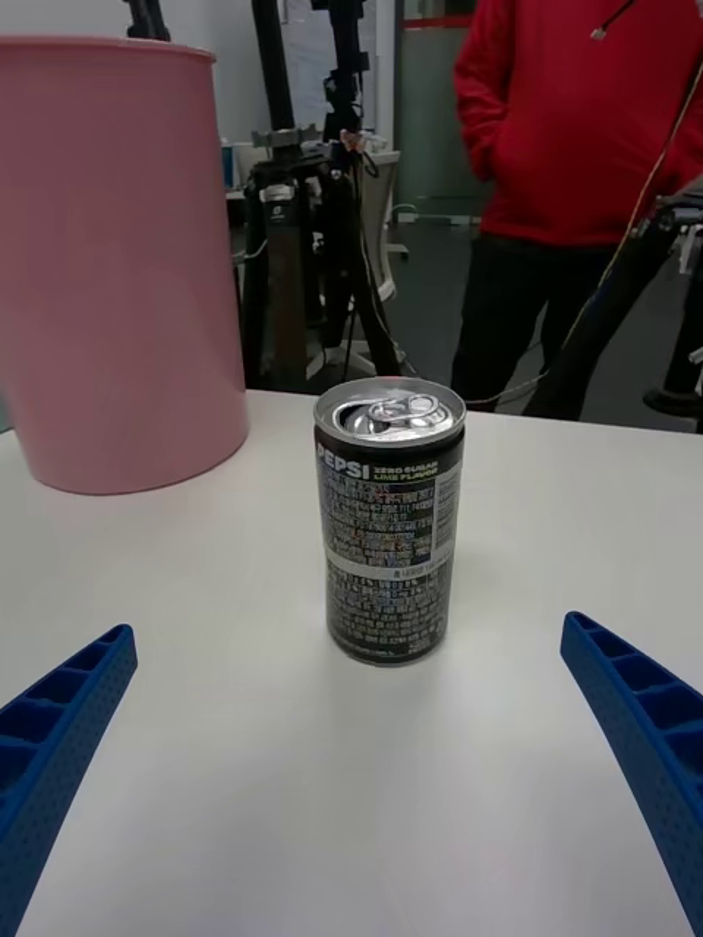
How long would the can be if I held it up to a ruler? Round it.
11 centimetres
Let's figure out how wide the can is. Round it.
5 centimetres
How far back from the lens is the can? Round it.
20 centimetres
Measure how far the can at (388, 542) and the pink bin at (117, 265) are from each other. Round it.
20 centimetres
